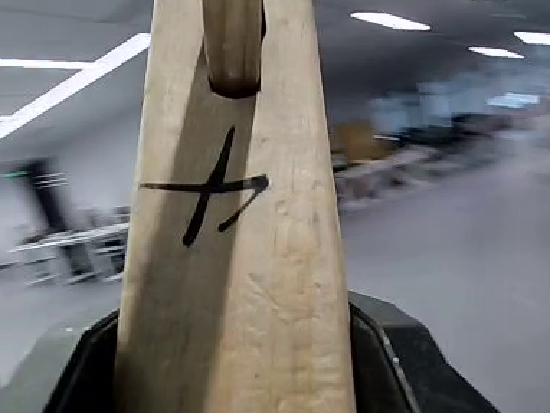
[INFO] camera range to the point at (185, 69): 0.102 meters
[INFO] less depth (the point at (311, 315) vs the point at (193, 110)): The point at (311, 315)
[INFO] farther from lens, the point at (303, 361) or the point at (192, 167): The point at (192, 167)
[INFO] nearer to lens (the point at (48, 350) / the point at (164, 131)): The point at (48, 350)
